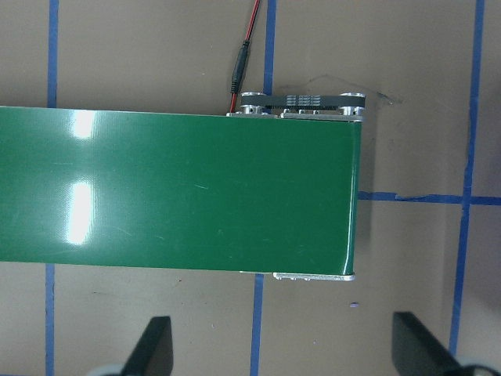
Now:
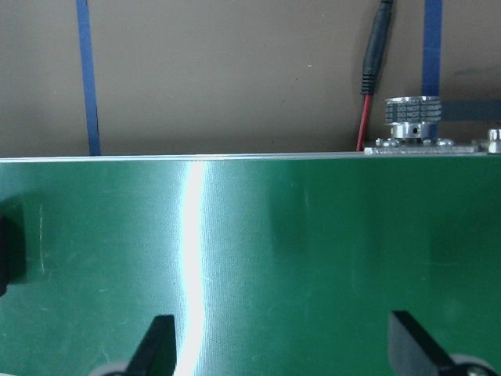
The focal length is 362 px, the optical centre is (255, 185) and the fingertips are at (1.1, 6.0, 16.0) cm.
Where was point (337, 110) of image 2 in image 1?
[216, 100]
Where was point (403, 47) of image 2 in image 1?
[253, 70]
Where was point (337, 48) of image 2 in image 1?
[218, 66]
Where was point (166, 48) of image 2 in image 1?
[112, 52]
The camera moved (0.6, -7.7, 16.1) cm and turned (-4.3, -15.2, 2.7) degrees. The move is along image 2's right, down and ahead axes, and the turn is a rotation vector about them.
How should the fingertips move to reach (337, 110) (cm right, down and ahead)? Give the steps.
In image 1: (216, 100)
Lens distortion: small
With the camera's turn undone = (216, 100) rotated by (4.3, 15.2, -2.7) degrees = (308, 70)
Disparity in y = 70 - 110 = -40 px
Pixels from centre = 70 - 185 = -115 px
Depth = (focal length · move down - pixels from centre · move ahead) / disparity = (362 · (-7.7) - (-115) · 16.1) / (-40) = (-2787.4 - (-1851.5)) / (-40) = -935.9 / (-40) = 23.4 cm
Right of the camera = (x - centre x) · depth / focal length = (337 - 255) · 23.4 / 362 = 5.3 cm
Down from the camera = (y - centre y) · depth / focal length = (110 - 185) · 23.4 / 362 = -4.8 cm
Offset = (right, down, depth) - fingertips = (5.3, -4.8, 23.4) - (1.1, 6.0, 16.0) = (4.2, -10.8, 7.4) cm
Between the fingers? no
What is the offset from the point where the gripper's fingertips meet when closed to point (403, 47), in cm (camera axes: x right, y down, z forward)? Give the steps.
In image 1: (253, 70)
Lens distortion: small
With the camera's turn undone = (253, 70) rotated by (4.3, 15.2, -2.7) degrees = (346, 33)
Disparity in x = 346 - 403 = -57 px
Pixels from centre = 346 - 255 = 91 px
Depth = (focal length · move right - pixels from centre · move ahead) / disparity = (362 · 0.6 - 91 · 16.1) / (-57) = (217.2 - 1465.1) / (-57) = -1247.9 / (-57) = 21.9 cm
Right of the camera = (x - centre x) · depth / focal length = (403 - 255) · 21.9 / 362 = 9.0 cm
Down from the camera = (y - centre y) · depth / focal length = (47 - 185) · 21.9 / 362 = -8.3 cm
Offset = (right, down, depth) - fingertips = (9.0, -8.3, 21.9) - (1.1, 6.0, 16.0) = (7.9, -14.3, 5.9) cm
Between the fingers? no
